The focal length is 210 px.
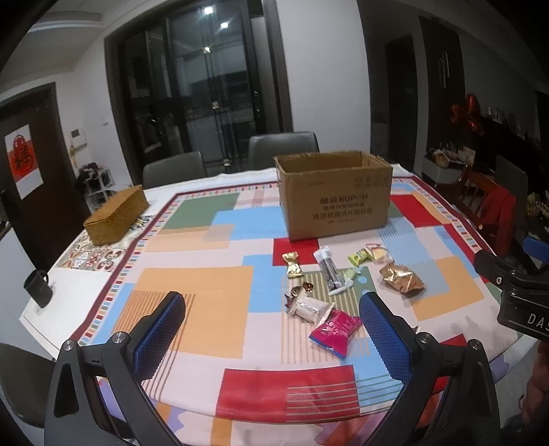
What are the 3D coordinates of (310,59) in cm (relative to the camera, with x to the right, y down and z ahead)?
(26.1, -119.8, 107.6)

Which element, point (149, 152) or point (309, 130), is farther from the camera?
point (149, 152)

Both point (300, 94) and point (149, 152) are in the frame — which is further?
point (149, 152)

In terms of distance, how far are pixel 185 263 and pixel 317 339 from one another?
32.2 centimetres

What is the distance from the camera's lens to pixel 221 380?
230 mm

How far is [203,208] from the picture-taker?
2.128 feet

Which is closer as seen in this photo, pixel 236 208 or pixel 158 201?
pixel 236 208

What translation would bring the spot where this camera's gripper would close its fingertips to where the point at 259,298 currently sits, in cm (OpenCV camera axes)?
(-2.1, 7.6, 21.4)

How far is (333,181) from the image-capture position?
37.8 cm

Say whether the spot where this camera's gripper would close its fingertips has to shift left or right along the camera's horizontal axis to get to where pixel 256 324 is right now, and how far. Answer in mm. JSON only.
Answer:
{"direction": "left", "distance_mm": 23}

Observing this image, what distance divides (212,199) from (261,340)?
0.529 meters

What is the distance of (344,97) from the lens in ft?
4.000

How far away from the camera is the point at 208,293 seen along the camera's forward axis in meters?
0.365

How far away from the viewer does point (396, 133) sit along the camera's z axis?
9.043 ft

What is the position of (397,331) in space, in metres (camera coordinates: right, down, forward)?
(0.052, 0.041, 0.069)

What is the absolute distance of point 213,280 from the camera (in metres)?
0.391

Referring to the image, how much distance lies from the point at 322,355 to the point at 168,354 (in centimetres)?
23.2

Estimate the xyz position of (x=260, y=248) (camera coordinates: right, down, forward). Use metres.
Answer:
(-0.025, 0.033, 0.450)

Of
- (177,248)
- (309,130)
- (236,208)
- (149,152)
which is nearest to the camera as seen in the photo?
(177,248)

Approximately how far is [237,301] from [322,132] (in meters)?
1.424

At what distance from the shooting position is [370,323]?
0.310ft

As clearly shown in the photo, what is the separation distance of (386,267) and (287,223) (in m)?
0.216

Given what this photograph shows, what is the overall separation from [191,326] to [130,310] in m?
0.153

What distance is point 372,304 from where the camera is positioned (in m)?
0.095

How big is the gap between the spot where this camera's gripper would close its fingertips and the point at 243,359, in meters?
0.195

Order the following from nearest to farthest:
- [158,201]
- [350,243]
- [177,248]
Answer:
[350,243]
[177,248]
[158,201]

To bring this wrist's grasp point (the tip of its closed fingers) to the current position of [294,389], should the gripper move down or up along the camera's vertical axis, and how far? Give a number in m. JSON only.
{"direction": "down", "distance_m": 0.160}
